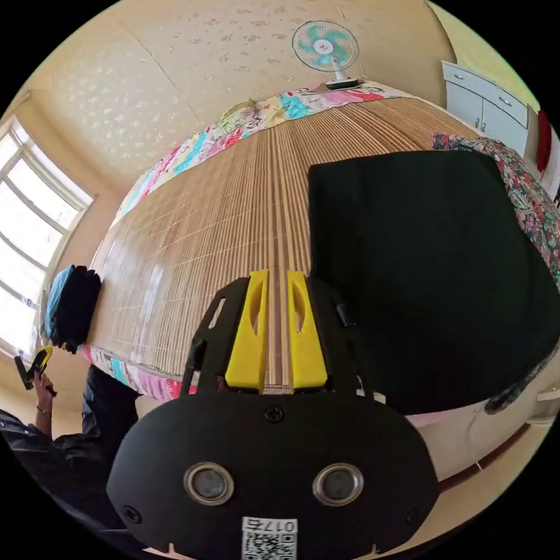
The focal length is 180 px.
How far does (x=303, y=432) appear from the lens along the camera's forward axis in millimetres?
40

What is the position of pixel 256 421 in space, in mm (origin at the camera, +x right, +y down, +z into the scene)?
(-7, 42, 42)

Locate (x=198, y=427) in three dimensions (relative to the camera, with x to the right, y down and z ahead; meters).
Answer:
(-0.024, 0.045, 0.039)

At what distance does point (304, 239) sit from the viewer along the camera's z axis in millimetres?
281

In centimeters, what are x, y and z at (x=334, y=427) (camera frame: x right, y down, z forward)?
(1.7, 4.4, 4.1)

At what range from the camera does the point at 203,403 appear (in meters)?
0.045

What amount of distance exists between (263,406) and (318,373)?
2.6 cm

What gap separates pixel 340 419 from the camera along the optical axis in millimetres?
43

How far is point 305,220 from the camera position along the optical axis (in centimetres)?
29.8

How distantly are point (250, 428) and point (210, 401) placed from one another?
1.6 cm

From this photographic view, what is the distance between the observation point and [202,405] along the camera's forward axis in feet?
0.147

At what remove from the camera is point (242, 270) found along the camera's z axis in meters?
0.303

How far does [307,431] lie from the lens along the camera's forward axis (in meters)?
0.040

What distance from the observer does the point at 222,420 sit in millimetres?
42
